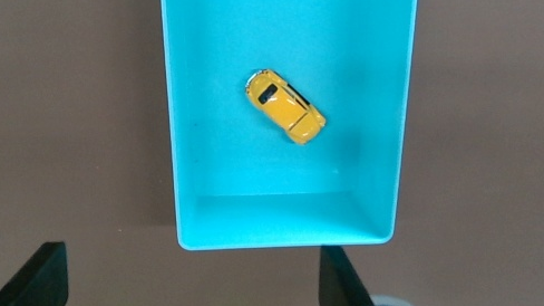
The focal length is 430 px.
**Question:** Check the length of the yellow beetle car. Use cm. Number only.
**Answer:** 10.5

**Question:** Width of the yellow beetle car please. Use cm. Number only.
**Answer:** 4.3

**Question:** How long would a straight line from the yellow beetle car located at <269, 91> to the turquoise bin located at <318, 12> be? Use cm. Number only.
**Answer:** 10.9

